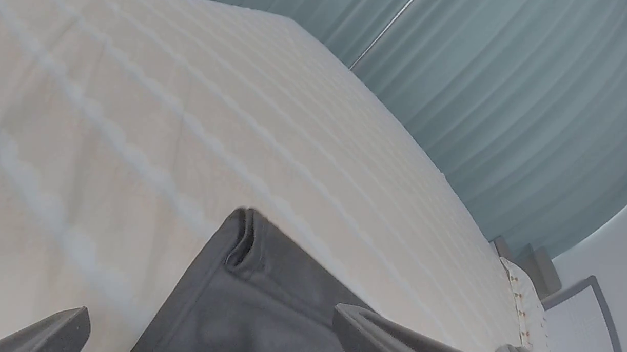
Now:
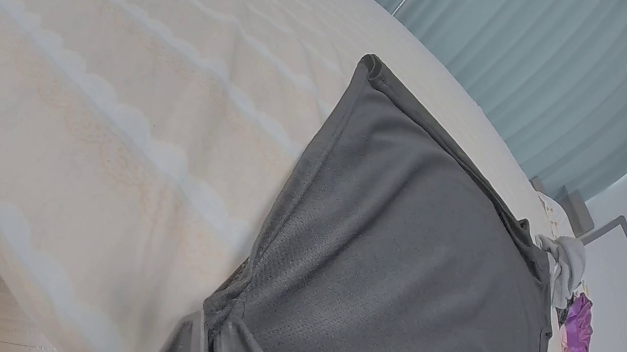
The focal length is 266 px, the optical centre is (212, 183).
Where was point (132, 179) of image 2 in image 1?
out of view
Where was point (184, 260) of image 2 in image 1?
out of view
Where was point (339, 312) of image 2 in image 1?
out of view
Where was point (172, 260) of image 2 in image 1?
out of view
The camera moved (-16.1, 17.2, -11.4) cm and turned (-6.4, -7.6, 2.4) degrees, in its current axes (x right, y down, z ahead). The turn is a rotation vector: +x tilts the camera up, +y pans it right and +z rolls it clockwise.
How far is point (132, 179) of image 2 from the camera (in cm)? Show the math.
Match in image 1: out of view, so can't triangulate
Estimated depth ≈ 11.9 cm
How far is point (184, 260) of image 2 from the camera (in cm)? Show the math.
Match in image 1: out of view, so can't triangulate
Estimated depth ≈ 11.1 cm
